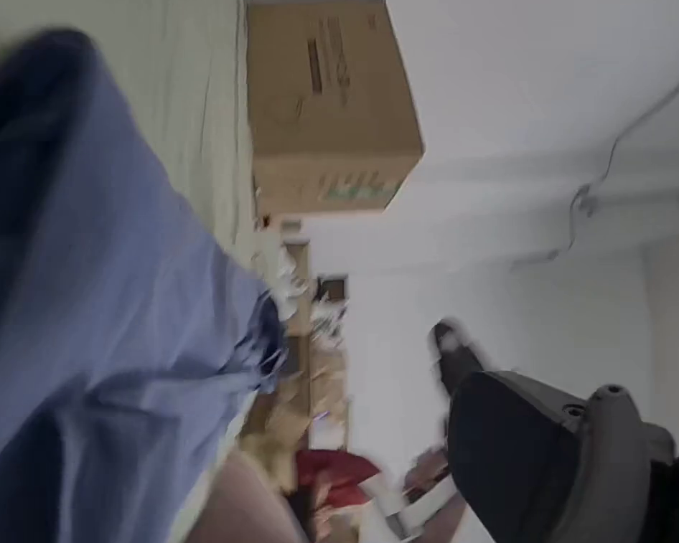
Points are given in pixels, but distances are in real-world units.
The Euclidean distance from the spot at <409, 337> to the spot at <494, 303> measures 0.93 meters.
The z-distance from the camera to the spot at <384, 260> is 3.72 meters.
From the look of it, the spot at <529, 173> is 3.07 meters from the camera.
In camera coordinates, the spot at <533, 168> has a depth of 3.00 meters.
